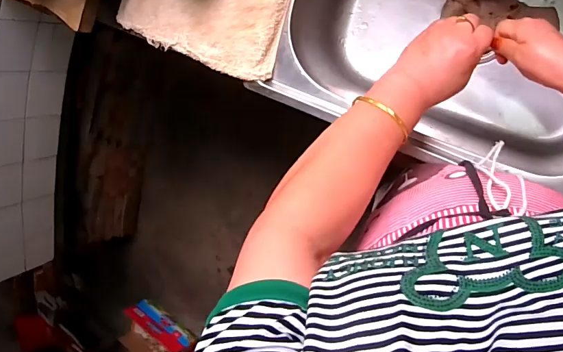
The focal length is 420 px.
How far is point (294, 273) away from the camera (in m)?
0.308

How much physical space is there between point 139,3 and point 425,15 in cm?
47.9

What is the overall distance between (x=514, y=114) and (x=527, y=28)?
10.35 inches

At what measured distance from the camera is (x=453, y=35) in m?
0.394

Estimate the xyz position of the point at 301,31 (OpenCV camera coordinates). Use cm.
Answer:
(2.6, -20.2, 56.6)

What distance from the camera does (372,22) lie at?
2.117 feet

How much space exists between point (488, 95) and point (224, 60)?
40.8 centimetres

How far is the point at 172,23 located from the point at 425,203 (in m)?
0.472

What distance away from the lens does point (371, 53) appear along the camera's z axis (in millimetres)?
657

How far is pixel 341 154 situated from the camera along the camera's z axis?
368 millimetres

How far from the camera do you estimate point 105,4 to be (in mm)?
683

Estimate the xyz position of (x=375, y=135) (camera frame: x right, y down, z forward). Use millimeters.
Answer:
(86, -37, 379)

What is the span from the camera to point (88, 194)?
1590 millimetres

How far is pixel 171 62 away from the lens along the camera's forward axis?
175.2cm

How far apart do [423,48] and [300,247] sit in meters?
0.244

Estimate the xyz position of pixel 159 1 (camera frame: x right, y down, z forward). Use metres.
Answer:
(-0.205, -0.276, 0.624)

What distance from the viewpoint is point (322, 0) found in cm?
57.6
